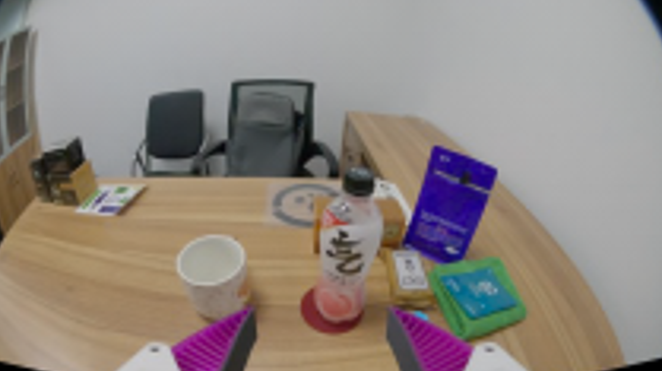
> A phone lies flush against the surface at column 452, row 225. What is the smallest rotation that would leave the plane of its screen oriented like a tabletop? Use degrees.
80
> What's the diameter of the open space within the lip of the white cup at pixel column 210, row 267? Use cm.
8
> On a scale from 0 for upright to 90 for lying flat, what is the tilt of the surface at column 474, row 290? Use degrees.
85
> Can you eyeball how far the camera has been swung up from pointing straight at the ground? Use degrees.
62
